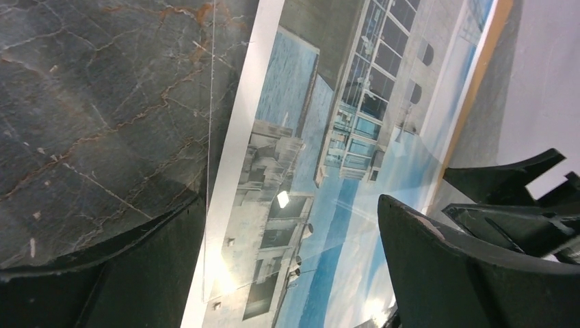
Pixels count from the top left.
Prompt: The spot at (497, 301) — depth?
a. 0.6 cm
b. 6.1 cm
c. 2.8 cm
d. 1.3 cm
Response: b. 6.1 cm

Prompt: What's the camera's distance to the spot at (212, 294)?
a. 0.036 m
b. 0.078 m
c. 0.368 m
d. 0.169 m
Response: d. 0.169 m

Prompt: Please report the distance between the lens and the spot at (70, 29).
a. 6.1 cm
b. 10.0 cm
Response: b. 10.0 cm

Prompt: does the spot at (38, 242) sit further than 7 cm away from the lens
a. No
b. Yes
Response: b. Yes

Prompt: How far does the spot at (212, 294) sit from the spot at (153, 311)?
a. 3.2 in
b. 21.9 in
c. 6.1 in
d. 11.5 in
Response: a. 3.2 in

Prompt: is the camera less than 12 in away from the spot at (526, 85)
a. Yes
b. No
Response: b. No

